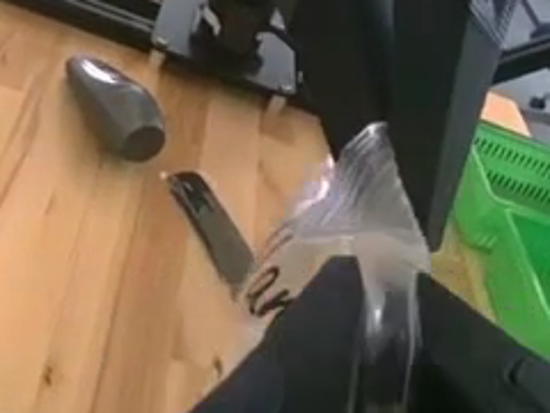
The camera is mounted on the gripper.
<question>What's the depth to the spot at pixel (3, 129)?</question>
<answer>about 48.4 centimeters</answer>
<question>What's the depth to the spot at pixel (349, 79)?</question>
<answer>about 11.1 centimeters</answer>
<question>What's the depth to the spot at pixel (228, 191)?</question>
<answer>about 53.1 centimeters</answer>
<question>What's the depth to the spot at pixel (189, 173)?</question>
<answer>about 52.4 centimeters</answer>
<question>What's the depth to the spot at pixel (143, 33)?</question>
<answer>about 61.1 centimeters</answer>
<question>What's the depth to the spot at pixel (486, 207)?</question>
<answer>about 57.0 centimeters</answer>
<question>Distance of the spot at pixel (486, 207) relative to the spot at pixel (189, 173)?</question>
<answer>about 23.0 centimeters</answer>
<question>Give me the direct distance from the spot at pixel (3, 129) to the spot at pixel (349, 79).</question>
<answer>about 41.9 centimeters</answer>
